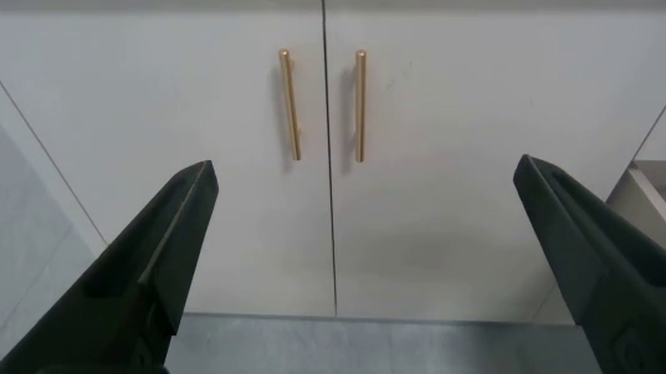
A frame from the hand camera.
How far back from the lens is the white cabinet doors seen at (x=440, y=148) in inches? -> 18.6 inches.
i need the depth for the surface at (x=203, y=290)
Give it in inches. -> 28.0 inches.
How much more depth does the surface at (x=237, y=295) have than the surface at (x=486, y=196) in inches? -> 7.4 inches.
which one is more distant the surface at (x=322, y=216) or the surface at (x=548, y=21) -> The surface at (x=322, y=216).
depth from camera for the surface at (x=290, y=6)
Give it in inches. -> 14.5 inches.
